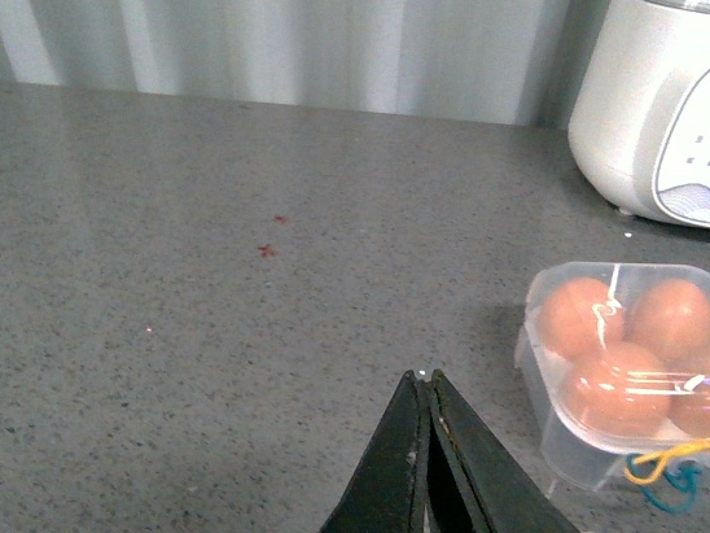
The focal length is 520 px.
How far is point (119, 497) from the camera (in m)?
0.208
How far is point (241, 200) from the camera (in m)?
0.436
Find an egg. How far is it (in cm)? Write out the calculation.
Location: (581, 319)
Endpoints: (539, 334), (615, 301)
Size in the image = √((615 - 539)² + (334 - 301)²) = 83 px
Physical size ≈ 4.0 cm
Distance = focal length × physical size / size in the image = 520 × 4.0 / 83 = 25.1 cm
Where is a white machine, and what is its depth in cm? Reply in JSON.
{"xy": [675, 130], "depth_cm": 36.8}
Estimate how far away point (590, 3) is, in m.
0.571
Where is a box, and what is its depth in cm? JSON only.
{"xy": [583, 454], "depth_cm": 21.6}
